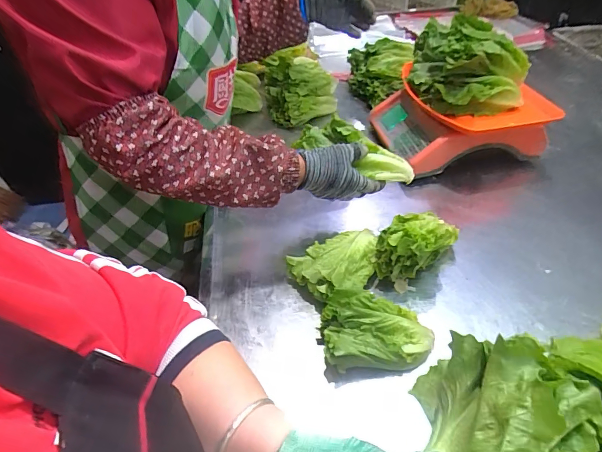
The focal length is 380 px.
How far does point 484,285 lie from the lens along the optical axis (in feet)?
1.934

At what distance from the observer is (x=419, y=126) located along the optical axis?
79.9 centimetres

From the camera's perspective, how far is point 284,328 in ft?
1.776

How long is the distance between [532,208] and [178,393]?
0.697 metres

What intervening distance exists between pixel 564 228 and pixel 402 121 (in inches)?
14.86

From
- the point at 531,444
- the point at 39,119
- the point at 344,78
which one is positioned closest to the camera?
the point at 531,444

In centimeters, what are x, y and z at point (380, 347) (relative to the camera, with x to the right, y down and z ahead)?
(9.8, 15.0, 47.2)

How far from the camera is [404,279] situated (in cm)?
58.2

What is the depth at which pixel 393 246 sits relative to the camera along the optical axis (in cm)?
52.7

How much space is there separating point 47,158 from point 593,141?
1.968 meters

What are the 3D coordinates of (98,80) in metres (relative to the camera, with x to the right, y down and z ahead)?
(-0.219, -0.157, 0.413)

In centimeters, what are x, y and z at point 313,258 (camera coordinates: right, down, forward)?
(1.9, 4.9, 57.8)

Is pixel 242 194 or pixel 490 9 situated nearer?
pixel 242 194

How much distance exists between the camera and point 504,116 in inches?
27.95

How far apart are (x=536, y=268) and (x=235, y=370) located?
0.520 meters

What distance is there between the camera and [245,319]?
1.791ft

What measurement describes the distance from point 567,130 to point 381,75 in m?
0.446

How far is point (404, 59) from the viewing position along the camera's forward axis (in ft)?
3.204

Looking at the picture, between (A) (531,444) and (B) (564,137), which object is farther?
(B) (564,137)

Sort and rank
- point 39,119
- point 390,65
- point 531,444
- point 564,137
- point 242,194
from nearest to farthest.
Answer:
point 531,444
point 242,194
point 564,137
point 390,65
point 39,119

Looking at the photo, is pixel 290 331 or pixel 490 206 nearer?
pixel 290 331

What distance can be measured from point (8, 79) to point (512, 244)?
1875 millimetres

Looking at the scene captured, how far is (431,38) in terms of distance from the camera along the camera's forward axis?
2.562ft
